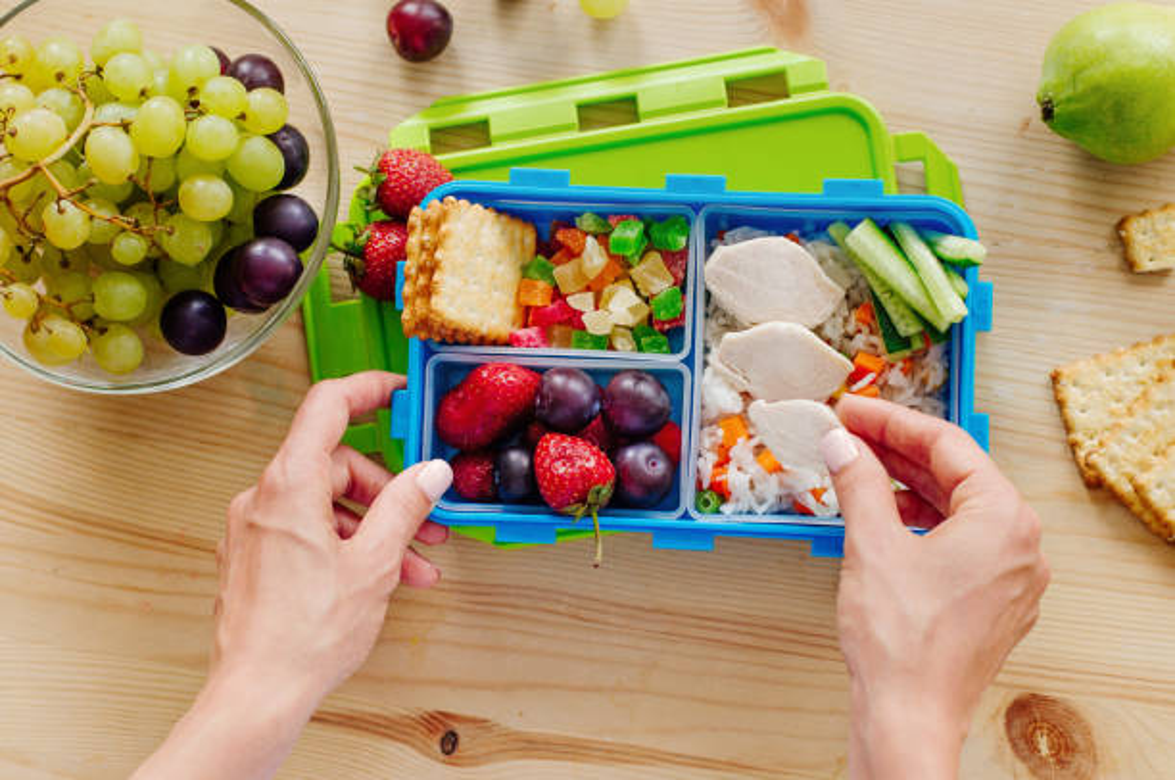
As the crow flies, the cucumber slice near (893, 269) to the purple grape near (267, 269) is 236 mm.
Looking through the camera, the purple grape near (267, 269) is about 541 mm away.
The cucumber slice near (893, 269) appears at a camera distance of 565 mm.
